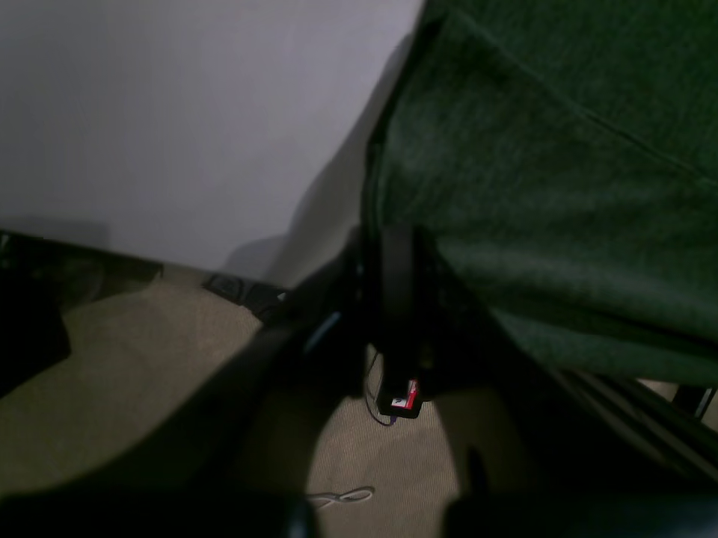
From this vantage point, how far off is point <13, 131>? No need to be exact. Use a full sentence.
Along the camera's viewing axis, point <13, 131> is 126 millimetres out.
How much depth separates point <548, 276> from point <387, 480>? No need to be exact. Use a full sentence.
How much farther point <387, 480> is than point <548, 276> from the camera: 972 millimetres.
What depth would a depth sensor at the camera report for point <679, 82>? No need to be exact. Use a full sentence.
The distance between the lens and point <679, 82> is 142 millimetres.
